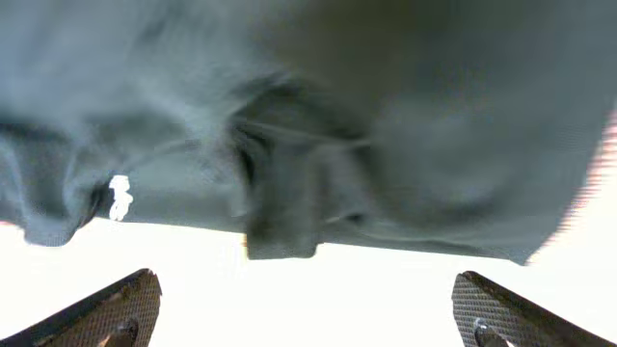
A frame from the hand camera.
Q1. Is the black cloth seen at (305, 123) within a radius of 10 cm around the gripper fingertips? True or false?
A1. true

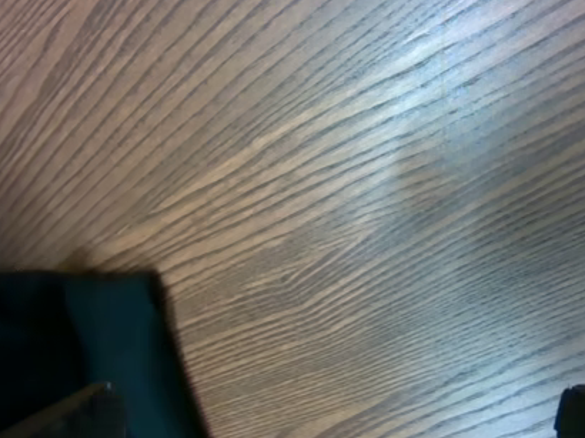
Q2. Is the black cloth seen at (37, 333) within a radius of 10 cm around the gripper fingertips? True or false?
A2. false

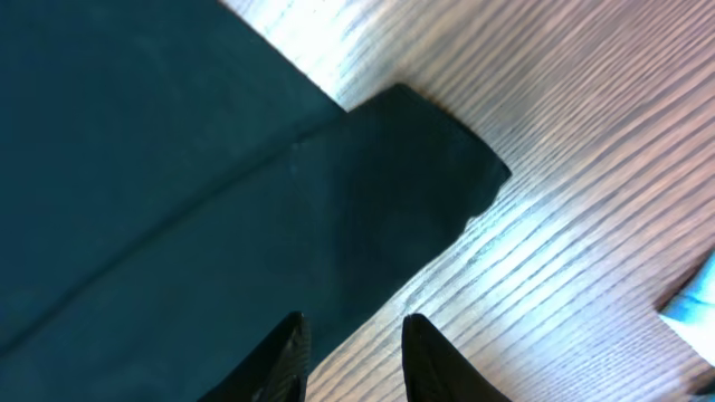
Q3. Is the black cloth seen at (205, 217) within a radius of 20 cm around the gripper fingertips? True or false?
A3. true

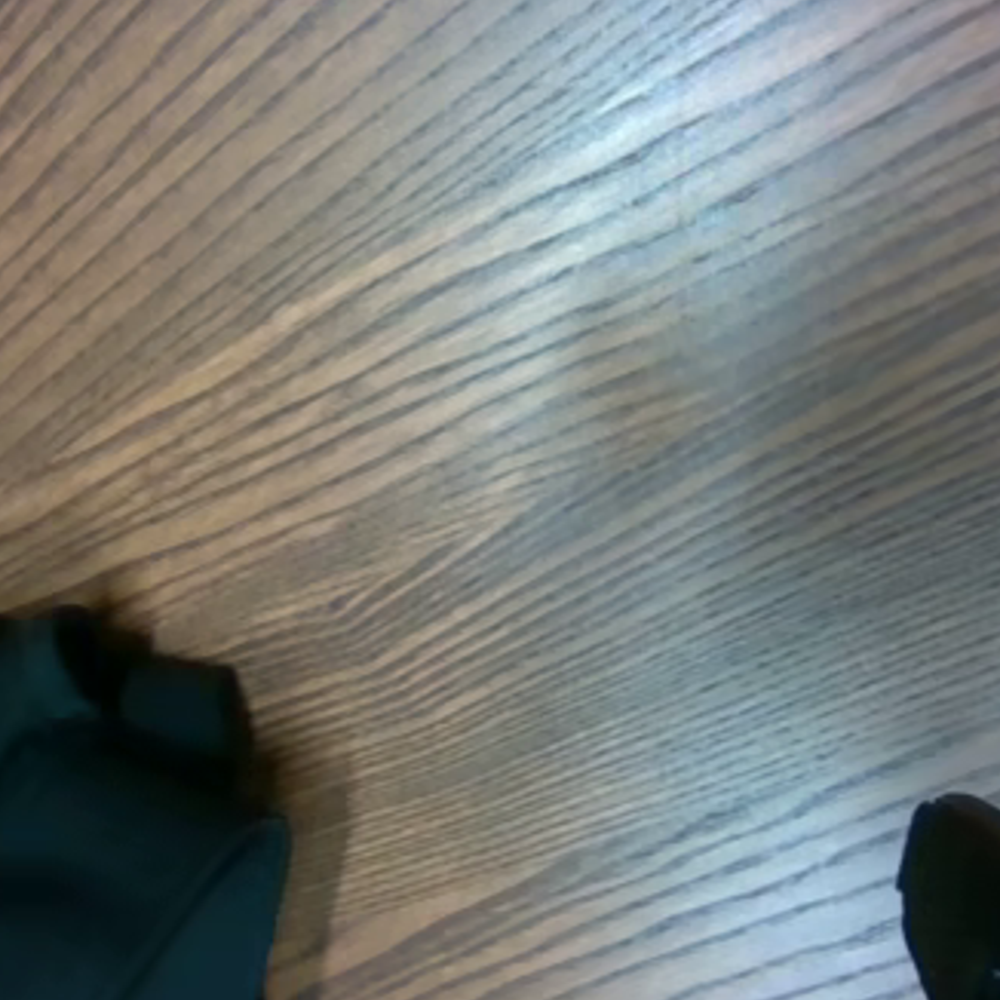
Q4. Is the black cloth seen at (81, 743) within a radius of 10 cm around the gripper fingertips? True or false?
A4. false

